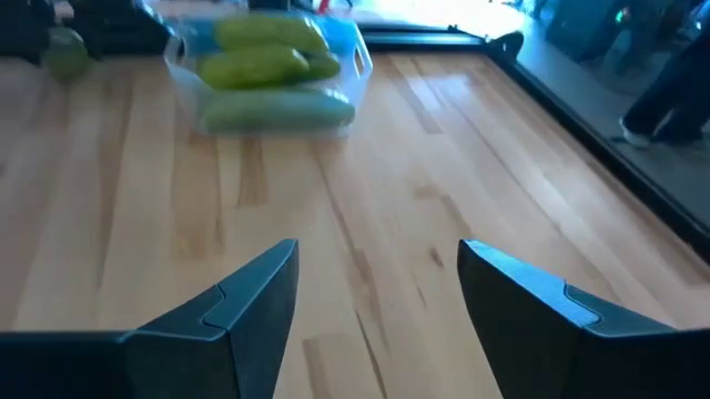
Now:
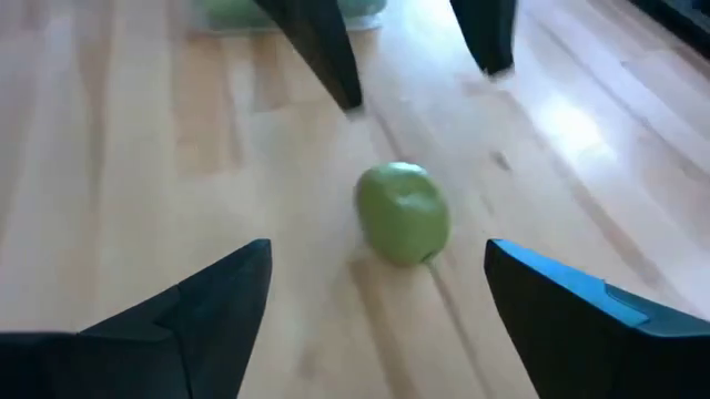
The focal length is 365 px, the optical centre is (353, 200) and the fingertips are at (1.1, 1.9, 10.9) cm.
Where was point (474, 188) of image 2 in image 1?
[411, 281]
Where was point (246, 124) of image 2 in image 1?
[230, 217]
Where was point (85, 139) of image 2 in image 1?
[96, 222]
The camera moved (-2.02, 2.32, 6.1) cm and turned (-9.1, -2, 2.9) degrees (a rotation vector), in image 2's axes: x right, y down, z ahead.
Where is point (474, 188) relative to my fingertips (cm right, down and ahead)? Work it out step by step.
Match in image 1: (411, 281)
Lens distortion: small
Corrected for the turn = (411, 281) rotated by (9.1, 2, -2.9) degrees = (425, 219)
Shift in x = 425 - 474 = -49 px
Pixels from centre = 425 - 353 = 72 px
Depth = (focal length · move right - pixels from centre · move ahead) / shift = (365 · (-2.02) - 72 · 6.1) / (-49) = (-737.3 - 439.2) / (-49) = -1176.5 / (-49) = 24.0 cm
Right of the camera = (x - centre x) · depth / focal length = (474 - 353) · 24.0 / 365 = 8.0 cm
Down from the camera = (y - centre y) · depth / focal length = (188 - 200) · 24.0 / 365 = -0.8 cm
From the fingertips = (right, down, depth) - fingertips = (8.0, -0.8, 24.0) - (1.1, 1.9, 10.9) = (6.9, -2.7, 13.1) cm
Between the fingers? no
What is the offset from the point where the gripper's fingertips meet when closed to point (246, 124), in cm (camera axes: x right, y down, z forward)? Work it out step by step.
Match in image 1: (230, 217)
Lens distortion: small
Corrected for the turn = (230, 217) rotated by (9.1, 2, -2.9) degrees = (243, 165)
Shift in y = 165 - 124 = 41 px
Pixels from centre = 165 - 200 = -35 px
Depth = (focal length · move down - pixels from centre · move ahead) / shift = (365 · 2.32 - (-35) · 6.1) / 41 = (846.8 - (-213.5)) / 41 = 1060.3 / 41 = 25.9 cm
Right of the camera = (x - centre x) · depth / focal length = (246 - 353) · 25.9 / 365 = -7.6 cm
Down from the camera = (y - centre y) · depth / focal length = (124 - 200) · 25.9 / 365 = -5.4 cm
From the fingertips = (right, down, depth) - fingertips = (-7.6, -5.4, 25.9) - (1.1, 1.9, 10.9) = (-8.7, -7.3, 15.0) cm
Between the fingers? no
